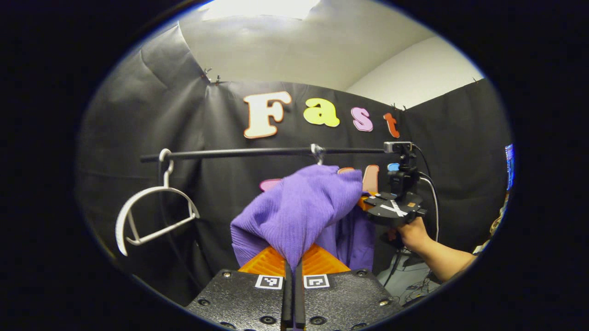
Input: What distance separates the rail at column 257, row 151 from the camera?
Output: Approx. 30.0 cm.
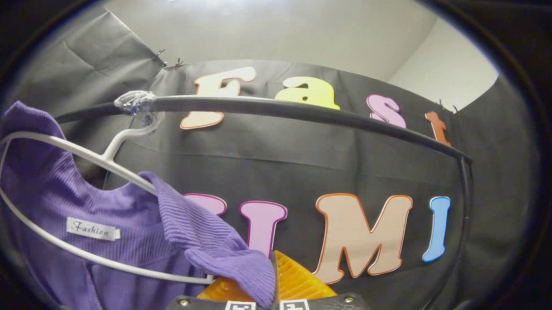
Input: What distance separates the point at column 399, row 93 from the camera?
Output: Approx. 72.7 cm.
